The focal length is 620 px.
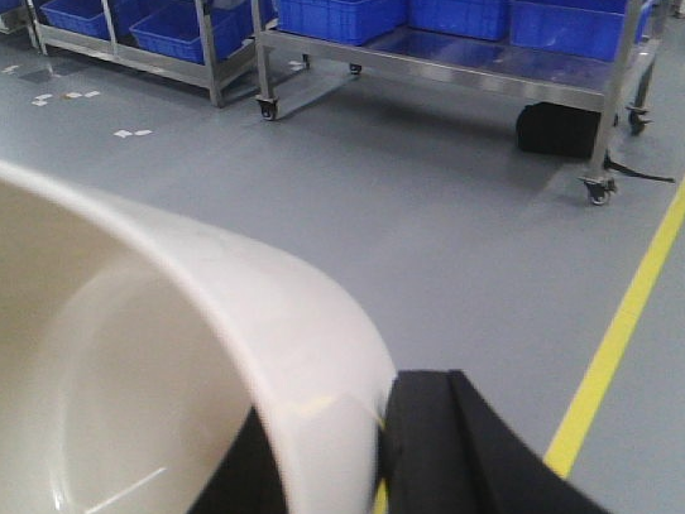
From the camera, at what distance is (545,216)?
2030 millimetres

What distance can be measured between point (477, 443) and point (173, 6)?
3.270 metres

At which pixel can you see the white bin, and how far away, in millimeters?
(148, 345), 186 millimeters

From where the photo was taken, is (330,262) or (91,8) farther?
(91,8)

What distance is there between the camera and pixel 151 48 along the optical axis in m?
2.880

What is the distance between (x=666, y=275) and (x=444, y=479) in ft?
6.270

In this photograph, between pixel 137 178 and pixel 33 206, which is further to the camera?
pixel 137 178

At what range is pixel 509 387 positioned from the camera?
1.437 metres

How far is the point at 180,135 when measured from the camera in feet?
8.433

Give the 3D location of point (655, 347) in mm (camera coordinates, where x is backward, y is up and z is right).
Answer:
(-1537, -225, 771)

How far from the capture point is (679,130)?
2.524 metres

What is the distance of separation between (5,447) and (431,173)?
2183 mm

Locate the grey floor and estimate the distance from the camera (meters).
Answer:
[463,217], 2.034 meters

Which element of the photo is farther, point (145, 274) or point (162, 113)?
point (162, 113)

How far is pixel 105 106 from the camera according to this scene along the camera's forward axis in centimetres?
282.0

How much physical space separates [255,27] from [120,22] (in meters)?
0.876

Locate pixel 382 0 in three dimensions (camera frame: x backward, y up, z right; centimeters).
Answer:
(-240.3, 99.0, 15.4)

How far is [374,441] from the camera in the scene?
103 mm

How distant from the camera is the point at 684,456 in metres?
1.277
